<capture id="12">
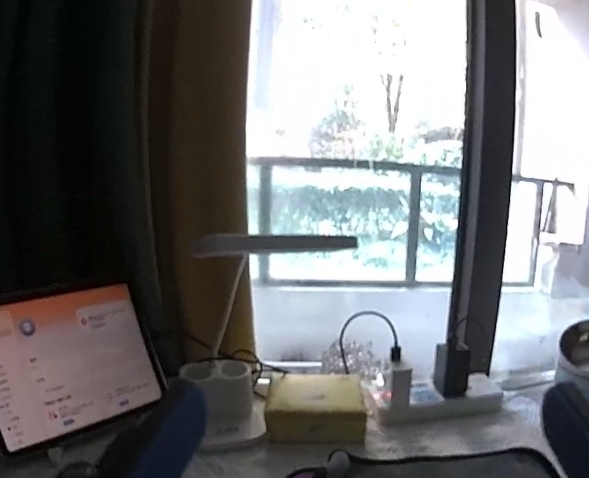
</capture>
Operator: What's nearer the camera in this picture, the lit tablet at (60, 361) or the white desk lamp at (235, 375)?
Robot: lit tablet
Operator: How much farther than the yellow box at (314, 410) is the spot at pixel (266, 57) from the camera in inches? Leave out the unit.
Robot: 6.7
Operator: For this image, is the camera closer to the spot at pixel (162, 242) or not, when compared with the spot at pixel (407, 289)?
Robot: Yep
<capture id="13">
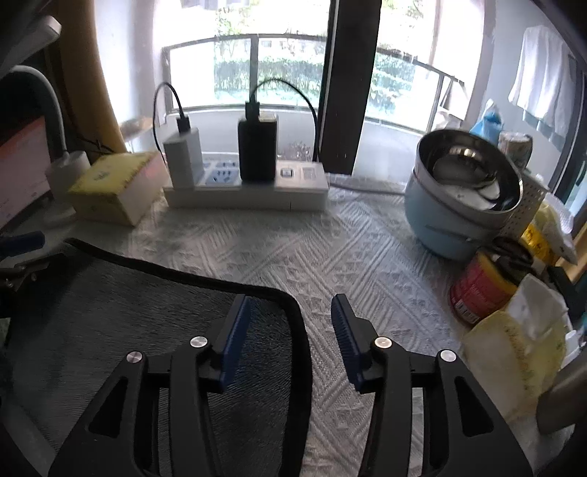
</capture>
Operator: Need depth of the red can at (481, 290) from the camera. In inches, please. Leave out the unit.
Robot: 4.9
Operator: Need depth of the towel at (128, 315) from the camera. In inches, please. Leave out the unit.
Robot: 5.3
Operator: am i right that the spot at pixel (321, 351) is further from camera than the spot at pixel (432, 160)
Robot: Nope
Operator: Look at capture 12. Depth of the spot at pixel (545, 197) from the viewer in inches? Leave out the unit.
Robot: 27.4
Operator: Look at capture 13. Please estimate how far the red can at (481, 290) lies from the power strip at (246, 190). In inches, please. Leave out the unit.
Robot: 9.3
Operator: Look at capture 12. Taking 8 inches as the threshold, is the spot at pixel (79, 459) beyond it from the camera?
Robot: Yep
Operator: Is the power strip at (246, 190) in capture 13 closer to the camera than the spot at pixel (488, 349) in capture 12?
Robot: Yep
